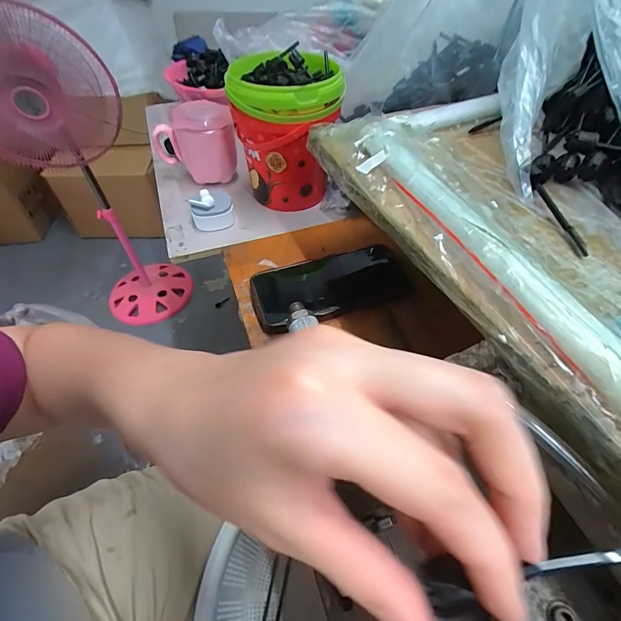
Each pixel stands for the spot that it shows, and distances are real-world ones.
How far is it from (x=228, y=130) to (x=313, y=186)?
0.142 metres

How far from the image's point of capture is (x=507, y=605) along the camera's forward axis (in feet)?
0.296

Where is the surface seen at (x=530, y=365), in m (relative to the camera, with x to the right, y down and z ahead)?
(0.103, 0.026, 0.163)

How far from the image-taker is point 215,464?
98 millimetres

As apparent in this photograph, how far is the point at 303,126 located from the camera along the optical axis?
1.251 ft

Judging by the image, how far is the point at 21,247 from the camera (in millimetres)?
1571

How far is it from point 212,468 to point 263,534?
0.081ft

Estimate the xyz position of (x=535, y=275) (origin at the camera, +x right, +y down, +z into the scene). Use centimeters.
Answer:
(11.6, -1.8, 17.8)

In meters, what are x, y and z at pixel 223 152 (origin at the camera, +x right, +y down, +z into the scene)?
(-0.133, -0.241, 0.528)

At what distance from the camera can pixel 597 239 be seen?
0.219 meters

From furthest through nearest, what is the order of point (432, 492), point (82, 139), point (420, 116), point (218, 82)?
point (82, 139)
point (218, 82)
point (420, 116)
point (432, 492)

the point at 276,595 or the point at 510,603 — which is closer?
the point at 510,603

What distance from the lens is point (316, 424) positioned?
0.271ft

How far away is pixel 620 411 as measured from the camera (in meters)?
0.138

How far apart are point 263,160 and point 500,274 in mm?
332

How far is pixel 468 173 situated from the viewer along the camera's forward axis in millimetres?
269

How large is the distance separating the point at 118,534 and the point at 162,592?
7.1 cm

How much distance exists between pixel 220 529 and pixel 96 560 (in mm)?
117

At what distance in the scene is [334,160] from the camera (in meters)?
0.303

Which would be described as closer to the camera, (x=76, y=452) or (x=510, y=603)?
(x=510, y=603)

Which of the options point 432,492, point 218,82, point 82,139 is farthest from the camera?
point 82,139

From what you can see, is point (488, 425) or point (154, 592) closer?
point (488, 425)

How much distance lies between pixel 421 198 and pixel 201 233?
12.09 inches
